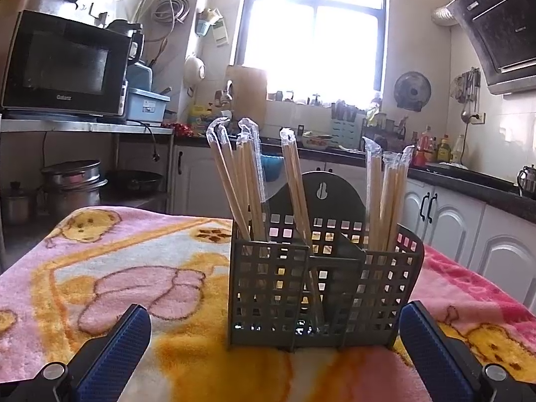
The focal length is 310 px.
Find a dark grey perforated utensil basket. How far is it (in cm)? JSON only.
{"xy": [363, 286], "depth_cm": 26.5}
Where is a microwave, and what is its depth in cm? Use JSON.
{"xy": [32, 62], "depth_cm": 49.7}
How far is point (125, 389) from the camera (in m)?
0.19
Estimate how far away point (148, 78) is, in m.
1.46
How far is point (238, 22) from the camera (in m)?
1.92
